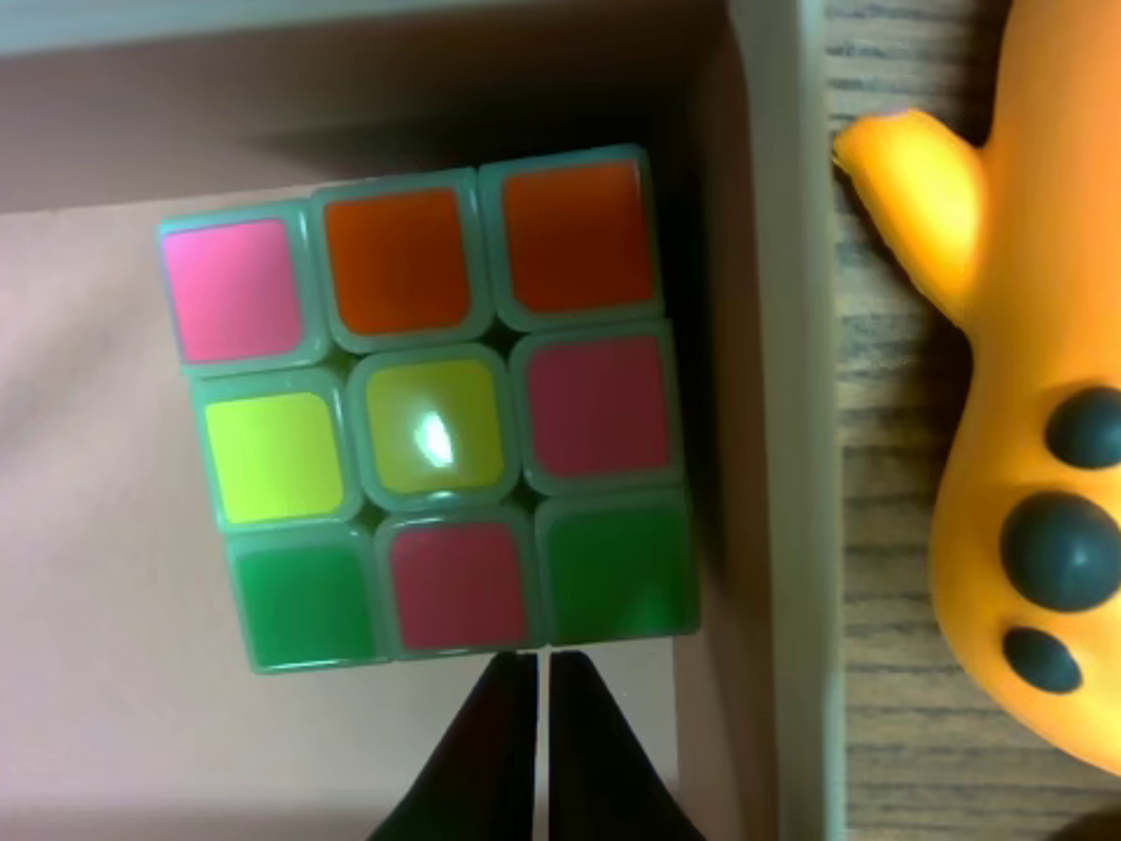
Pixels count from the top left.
Of the colour cube seen at (449, 480) and the colored cube seen at (568, 206), the more compact one in real life is the colored cube.
Horizontal move in the image needed to bring the colour cube seen at (449, 480) to the orange toy seen at (1082, 234): right.
Which way the orange toy seen at (1082, 234) moves to reach the colored cube seen at (568, 206), left or right in the image: left.
Vertical direction in the photo, the colour cube seen at (449, 480) to the colored cube seen at (568, 206): up.
Toward the orange toy seen at (1082, 234), the colour cube seen at (449, 480) must move in the image in this vertical direction: up.
